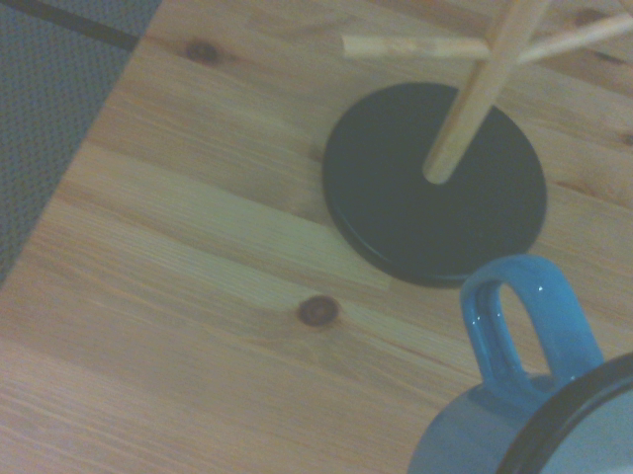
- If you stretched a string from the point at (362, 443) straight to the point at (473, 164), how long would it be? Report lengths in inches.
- 8.1 in
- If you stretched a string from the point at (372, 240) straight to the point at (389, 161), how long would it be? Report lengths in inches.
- 2.5 in
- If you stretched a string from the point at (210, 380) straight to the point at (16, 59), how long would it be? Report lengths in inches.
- 51.1 in
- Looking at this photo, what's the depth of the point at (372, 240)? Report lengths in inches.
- 15.4 in
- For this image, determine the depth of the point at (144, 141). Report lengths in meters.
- 0.422 m
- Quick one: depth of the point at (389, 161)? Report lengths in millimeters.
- 417 mm
